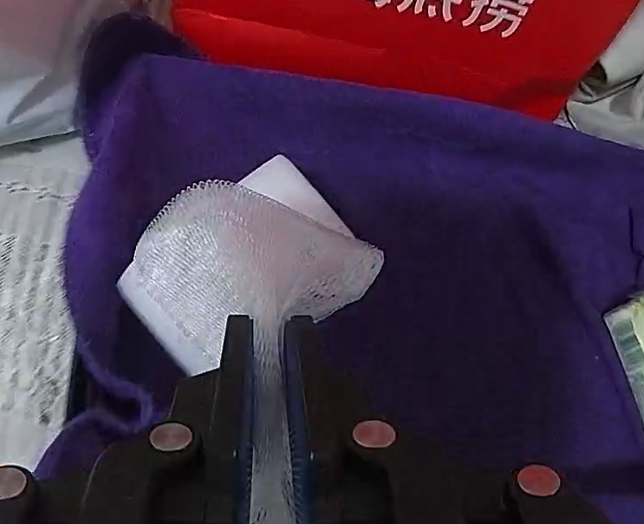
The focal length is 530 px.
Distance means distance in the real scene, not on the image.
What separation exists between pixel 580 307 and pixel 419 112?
0.441 feet

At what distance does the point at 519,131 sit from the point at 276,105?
13.4cm

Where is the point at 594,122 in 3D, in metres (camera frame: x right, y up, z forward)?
(0.188, 0.088, 0.321)

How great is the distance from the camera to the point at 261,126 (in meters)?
0.237

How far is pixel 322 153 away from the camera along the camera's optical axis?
9.86 inches

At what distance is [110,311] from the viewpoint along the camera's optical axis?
172 millimetres

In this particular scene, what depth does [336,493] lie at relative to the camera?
0.072 meters

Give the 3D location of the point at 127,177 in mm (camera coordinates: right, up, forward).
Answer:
(-77, 33, 199)

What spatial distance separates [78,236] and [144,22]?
10.5cm

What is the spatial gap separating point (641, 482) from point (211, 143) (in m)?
0.267

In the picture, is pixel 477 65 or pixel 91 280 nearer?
pixel 91 280

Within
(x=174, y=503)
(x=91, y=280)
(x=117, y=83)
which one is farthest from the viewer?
(x=117, y=83)

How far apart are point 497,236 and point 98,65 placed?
0.697ft

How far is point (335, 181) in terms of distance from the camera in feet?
0.830

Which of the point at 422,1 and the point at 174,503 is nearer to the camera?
the point at 174,503

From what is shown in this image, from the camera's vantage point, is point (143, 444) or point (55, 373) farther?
point (55, 373)

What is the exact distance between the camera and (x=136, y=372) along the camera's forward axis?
0.558ft

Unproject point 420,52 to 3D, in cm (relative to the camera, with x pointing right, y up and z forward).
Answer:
(4.9, 9.9, 24.0)

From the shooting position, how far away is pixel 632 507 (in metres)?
0.185

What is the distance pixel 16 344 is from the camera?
18.4cm

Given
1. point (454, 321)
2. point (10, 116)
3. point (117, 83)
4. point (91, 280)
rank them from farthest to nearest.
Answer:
point (454, 321), point (117, 83), point (10, 116), point (91, 280)

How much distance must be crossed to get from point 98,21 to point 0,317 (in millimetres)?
135

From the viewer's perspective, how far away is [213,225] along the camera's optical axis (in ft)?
0.453
